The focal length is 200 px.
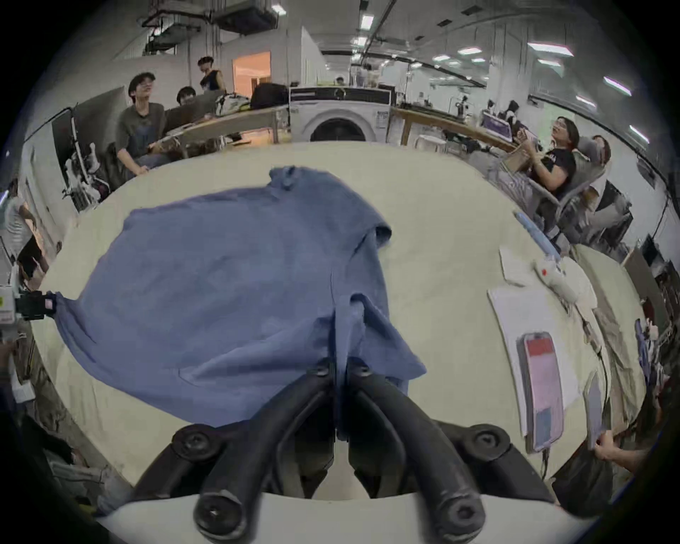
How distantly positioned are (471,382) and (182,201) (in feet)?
2.11

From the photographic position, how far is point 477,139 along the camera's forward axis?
93.4 centimetres

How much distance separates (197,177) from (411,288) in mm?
730

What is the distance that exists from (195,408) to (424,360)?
22.9 centimetres

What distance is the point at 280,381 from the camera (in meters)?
0.15

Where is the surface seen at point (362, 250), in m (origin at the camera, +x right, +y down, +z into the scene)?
(0.031, -0.030, 0.272)

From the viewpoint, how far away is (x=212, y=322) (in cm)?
19.6

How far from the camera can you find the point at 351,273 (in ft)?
0.83

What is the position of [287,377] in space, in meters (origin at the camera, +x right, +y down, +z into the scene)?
(-0.045, 0.091, 0.155)

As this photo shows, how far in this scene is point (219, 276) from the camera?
240 millimetres

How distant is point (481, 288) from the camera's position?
0.25 metres

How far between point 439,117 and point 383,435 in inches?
55.46

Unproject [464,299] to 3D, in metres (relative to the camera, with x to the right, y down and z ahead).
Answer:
(0.170, 0.038, 0.239)

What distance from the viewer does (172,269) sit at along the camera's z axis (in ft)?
0.79

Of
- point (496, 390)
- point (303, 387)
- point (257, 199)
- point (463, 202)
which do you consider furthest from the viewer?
point (463, 202)

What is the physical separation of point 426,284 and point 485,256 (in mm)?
159

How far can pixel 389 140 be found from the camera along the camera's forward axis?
3.453ft

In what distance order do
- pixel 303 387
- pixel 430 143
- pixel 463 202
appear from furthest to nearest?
pixel 430 143 → pixel 463 202 → pixel 303 387

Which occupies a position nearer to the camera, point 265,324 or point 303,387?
point 303,387

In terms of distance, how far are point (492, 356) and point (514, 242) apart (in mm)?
322

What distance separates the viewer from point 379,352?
16.5cm

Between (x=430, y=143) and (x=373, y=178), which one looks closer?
(x=373, y=178)

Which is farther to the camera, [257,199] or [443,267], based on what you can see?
[257,199]
